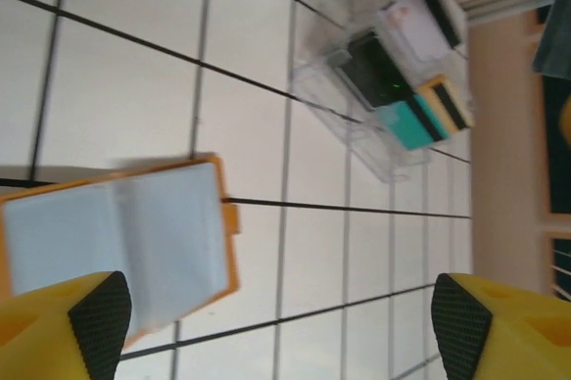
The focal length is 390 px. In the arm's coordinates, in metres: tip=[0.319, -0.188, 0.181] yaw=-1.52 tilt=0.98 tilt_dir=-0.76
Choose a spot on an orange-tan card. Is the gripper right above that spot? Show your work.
Orange-tan card: at (446, 107)
Where the gripper would land: (54, 244)
Offset right in the image ~ 0.342 m
Offset up in the image ~ 0.125 m
Image right, in the arm's axes = (cos(yaw), sin(yaw)) = (cos(-1.52), sin(-1.52)) = (0.051, -0.999)
Image up, in the arm's axes = (-sin(yaw), cos(yaw)) = (0.999, 0.051)
Move = offset right * image right + offset up * image up = 0.342 * (0.051, -0.999) + 0.125 * (0.999, 0.051) = (0.142, -0.335) m
Target = tip + move = (0.319, -0.188) + (0.142, -0.335) = (0.461, -0.523) m
Distance to move = sqrt(0.142**2 + (-0.335)**2) = 0.364 m
Lined up (within 0.02 m)? 0.364 >= 0.02, so no
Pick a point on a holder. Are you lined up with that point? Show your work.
Holder: at (387, 99)
Where the gripper would land: (54, 244)
Offset right in the image ~ 0.276 m
Offset up in the image ~ 0.126 m
Image right, in the arm's axes = (cos(yaw), sin(yaw)) = (cos(-1.52), sin(-1.52)) = (0.051, -0.999)
Image up, in the arm's axes = (-sin(yaw), cos(yaw)) = (0.999, 0.051)
Move = offset right * image right + offset up * image up = 0.276 * (0.051, -0.999) + 0.126 * (0.999, 0.051) = (0.140, -0.269) m
Target = tip + move = (0.319, -0.188) + (0.140, -0.269) = (0.459, -0.457) m
Distance to move = sqrt(0.140**2 + (-0.269)**2) = 0.303 m
Lined up (within 0.02 m)? 0.303 >= 0.02, so no
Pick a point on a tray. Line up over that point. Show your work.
Tray: at (356, 147)
Where the gripper would land: (54, 244)
Offset right in the image ~ 0.303 m
Offset up in the image ~ 0.087 m
Image right, in the arm's axes = (cos(yaw), sin(yaw)) = (cos(-1.52), sin(-1.52)) = (0.051, -0.999)
Image up, in the arm's axes = (-sin(yaw), cos(yaw)) = (0.999, 0.051)
Move = offset right * image right + offset up * image up = 0.303 * (0.051, -0.999) + 0.087 * (0.999, 0.051) = (0.102, -0.298) m
Target = tip + move = (0.319, -0.188) + (0.102, -0.298) = (0.421, -0.486) m
Distance to move = sqrt(0.102**2 + (-0.298)**2) = 0.315 m
Lined up before the move (within 0.02 m)? 0.315 >= 0.02, so no
